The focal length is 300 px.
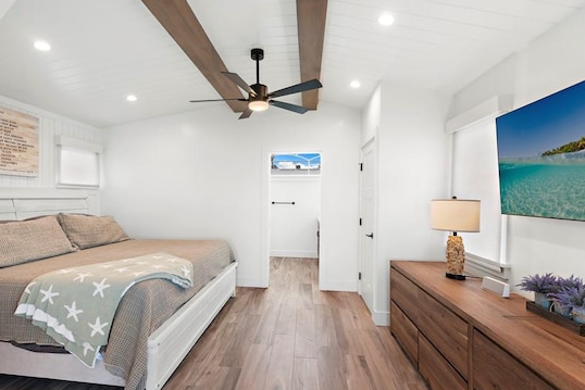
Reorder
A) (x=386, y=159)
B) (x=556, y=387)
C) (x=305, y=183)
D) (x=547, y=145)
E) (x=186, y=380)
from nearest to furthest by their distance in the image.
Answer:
(x=556, y=387), (x=547, y=145), (x=186, y=380), (x=386, y=159), (x=305, y=183)

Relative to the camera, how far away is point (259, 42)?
266cm

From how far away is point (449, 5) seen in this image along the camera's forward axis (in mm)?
1946

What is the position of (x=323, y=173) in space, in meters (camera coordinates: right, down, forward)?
(0.44, -0.32, 4.43)

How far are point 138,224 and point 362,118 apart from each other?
3.69 metres

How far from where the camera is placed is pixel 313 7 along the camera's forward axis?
1966 millimetres

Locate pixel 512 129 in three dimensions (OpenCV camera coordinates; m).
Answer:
(1.43, -0.43, 2.09)

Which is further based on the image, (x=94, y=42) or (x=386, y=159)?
(x=386, y=159)

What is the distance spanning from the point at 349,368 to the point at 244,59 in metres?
2.92

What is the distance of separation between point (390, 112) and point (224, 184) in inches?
99.1

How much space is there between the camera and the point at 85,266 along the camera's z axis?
2209mm

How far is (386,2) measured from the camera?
1.99m

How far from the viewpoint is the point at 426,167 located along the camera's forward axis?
126 inches

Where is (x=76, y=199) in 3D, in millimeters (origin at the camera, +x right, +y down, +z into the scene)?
(-2997, 61, 3993)

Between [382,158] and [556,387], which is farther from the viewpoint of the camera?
[382,158]

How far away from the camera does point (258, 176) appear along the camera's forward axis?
4481 mm

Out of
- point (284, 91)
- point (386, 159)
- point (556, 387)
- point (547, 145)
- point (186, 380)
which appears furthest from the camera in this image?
point (386, 159)

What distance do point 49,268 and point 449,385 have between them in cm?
291

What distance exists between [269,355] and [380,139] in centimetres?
235

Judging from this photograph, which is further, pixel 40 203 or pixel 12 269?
pixel 40 203

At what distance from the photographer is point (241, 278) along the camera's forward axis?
4.50 meters

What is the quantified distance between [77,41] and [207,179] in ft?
8.10

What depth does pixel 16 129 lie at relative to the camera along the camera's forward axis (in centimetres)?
307
